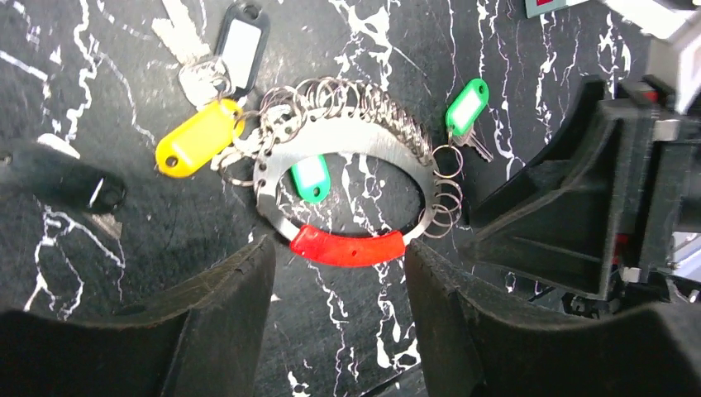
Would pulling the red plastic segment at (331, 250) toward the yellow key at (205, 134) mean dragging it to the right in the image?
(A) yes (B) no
(B)
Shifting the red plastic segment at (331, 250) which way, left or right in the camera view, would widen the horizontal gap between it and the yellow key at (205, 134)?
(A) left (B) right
(B)
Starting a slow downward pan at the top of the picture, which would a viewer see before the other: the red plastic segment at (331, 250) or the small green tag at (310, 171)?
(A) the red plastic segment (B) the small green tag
(B)
